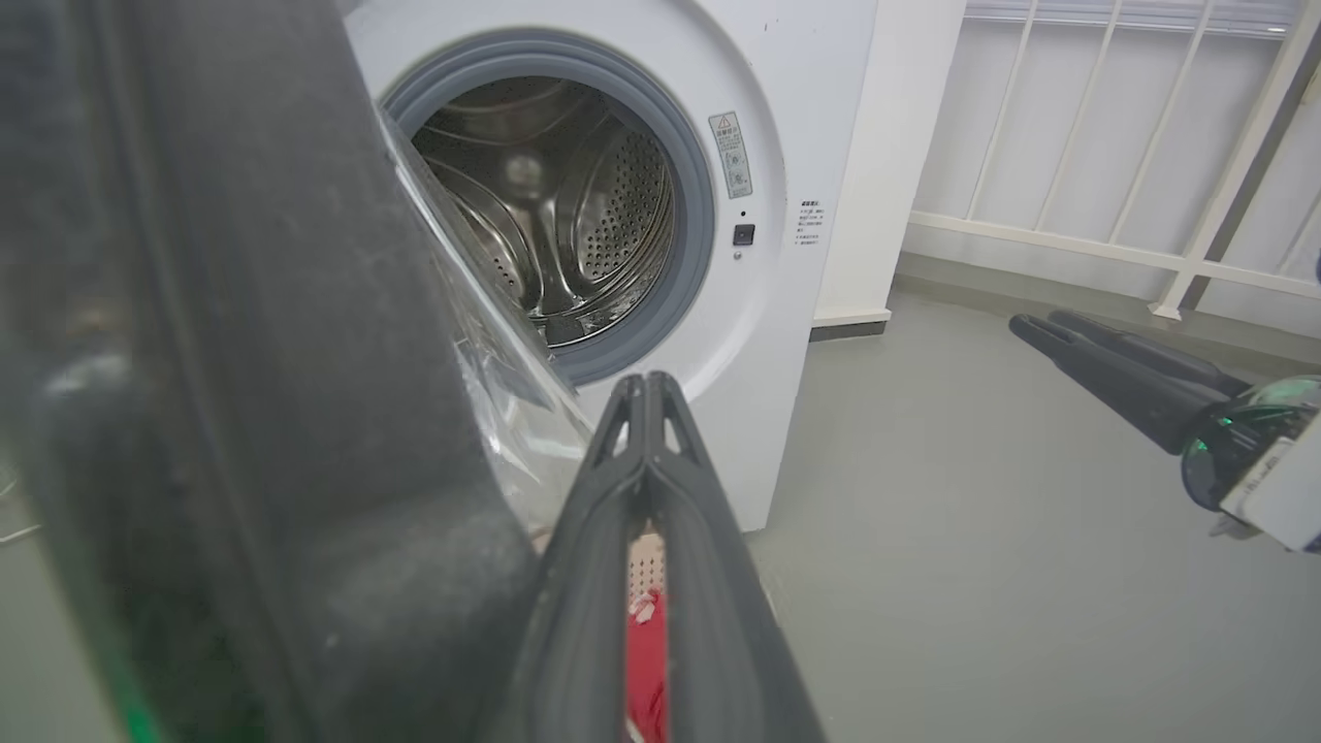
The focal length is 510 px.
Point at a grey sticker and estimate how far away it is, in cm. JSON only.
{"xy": [729, 156], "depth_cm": 49.0}
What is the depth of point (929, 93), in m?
1.117
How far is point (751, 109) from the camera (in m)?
0.469
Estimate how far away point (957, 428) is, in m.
1.057
